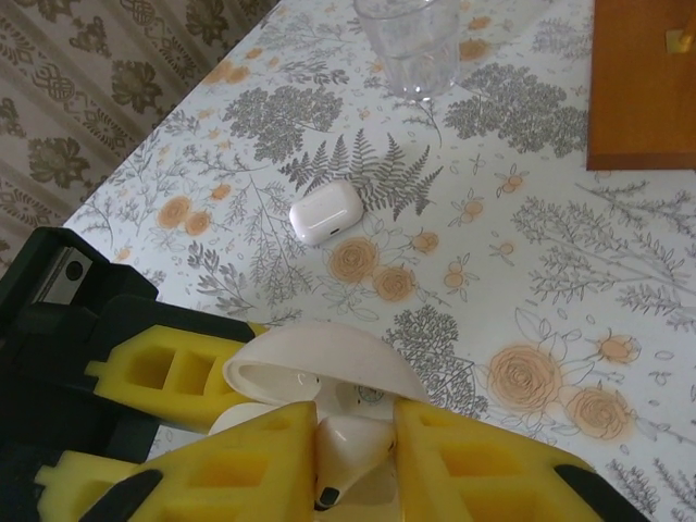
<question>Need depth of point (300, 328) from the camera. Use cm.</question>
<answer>9.3 cm</answer>
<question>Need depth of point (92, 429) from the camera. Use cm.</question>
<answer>11.4 cm</answer>
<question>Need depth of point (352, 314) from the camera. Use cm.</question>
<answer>31.0 cm</answer>
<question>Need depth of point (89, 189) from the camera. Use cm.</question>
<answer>57.8 cm</answer>
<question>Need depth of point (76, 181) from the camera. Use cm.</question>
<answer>56.2 cm</answer>
